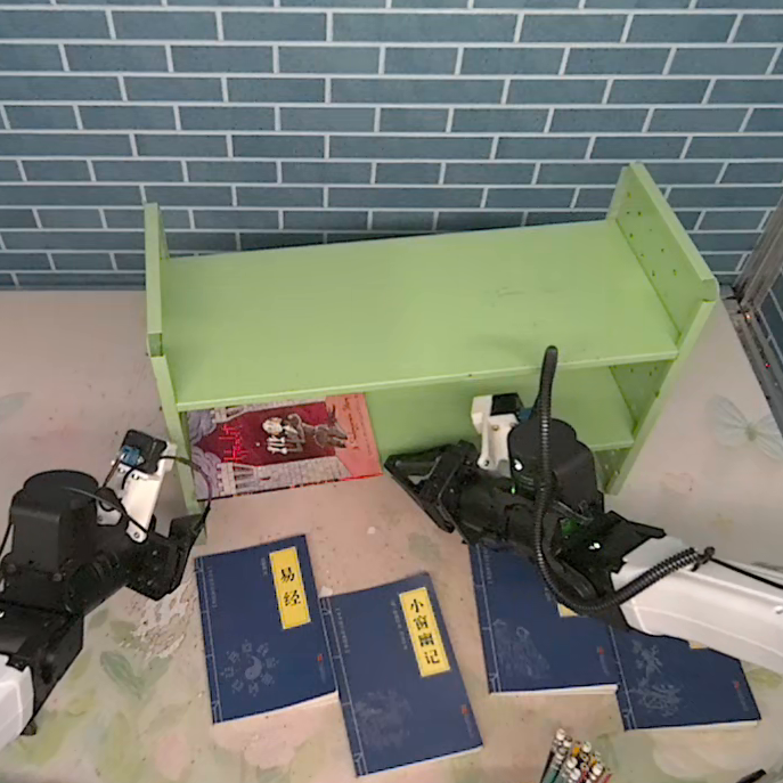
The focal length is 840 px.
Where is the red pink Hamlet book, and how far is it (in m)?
(255, 447), 0.908 m
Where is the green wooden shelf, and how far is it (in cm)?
(414, 323), 83.7 cm
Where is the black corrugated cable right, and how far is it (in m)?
(605, 597), 0.658 m
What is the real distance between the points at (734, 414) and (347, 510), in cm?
53.7
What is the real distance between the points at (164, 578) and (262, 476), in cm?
17.0
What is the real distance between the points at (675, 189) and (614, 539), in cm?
65.9
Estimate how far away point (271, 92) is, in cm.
103.8
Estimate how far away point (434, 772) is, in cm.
81.8
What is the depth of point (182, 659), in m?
0.893
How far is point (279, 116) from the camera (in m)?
1.064
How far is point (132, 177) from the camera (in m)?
1.131
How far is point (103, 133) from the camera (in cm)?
108.8
